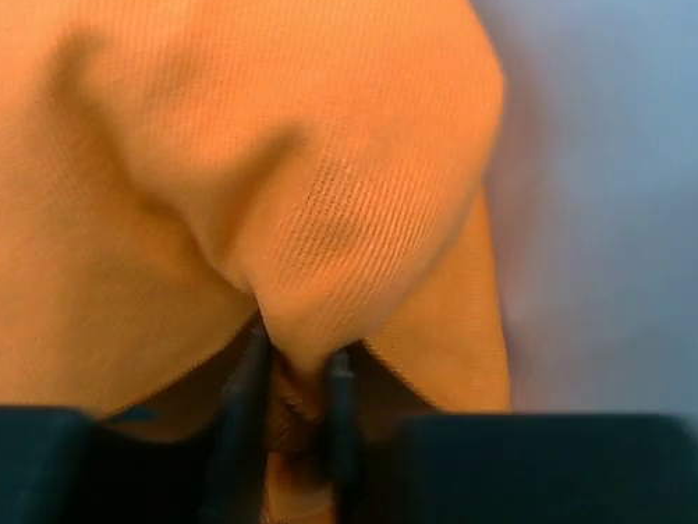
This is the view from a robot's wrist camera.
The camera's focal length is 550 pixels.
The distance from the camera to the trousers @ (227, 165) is 11.4 centimetres.
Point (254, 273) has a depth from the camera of 11.5 centimetres.
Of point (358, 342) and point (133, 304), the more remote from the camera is point (133, 304).
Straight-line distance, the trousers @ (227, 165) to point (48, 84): 5.1 centimetres.
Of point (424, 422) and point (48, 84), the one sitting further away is point (48, 84).
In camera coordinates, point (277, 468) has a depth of 12.1 centimetres.
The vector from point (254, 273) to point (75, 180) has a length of 5.4 centimetres.
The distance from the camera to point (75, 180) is 13.0 centimetres.
